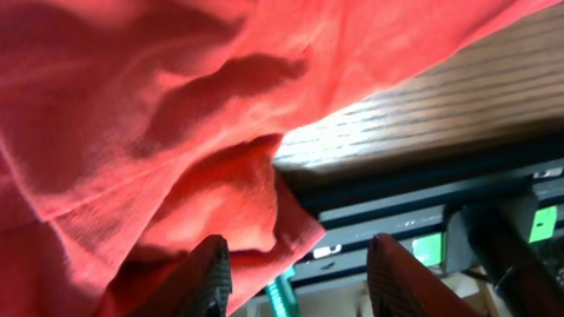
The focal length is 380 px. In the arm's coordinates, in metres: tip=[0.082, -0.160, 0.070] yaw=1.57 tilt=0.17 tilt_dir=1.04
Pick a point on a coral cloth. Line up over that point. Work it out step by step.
Coral cloth: pixel (148, 34)
Where the gripper would land: (273, 118)
Error right in the image ≈ -0.043 m
Error up in the image ≈ 0.033 m
Image right, in the arm's axes = (cos(yaw), sin(yaw)) = (cos(1.57), sin(1.57)) = (0.001, 1.000)
Image up, in the arm's axes = (-sin(yaw), cos(yaw)) = (-1.000, 0.001)
Move = error right · image right + error up · image up = -0.043 · (0.001, 1.000) + 0.033 · (-1.000, 0.001) = (-0.033, -0.043) m
Goal = tip + move = (0.082, -0.160) + (-0.033, -0.043) = (0.049, -0.203) m
Length of the move = √((-0.033)² + (-0.043)²) = 0.054 m
Lined up before the move (within 0.02 m)? 0.054 ≥ 0.02, so no
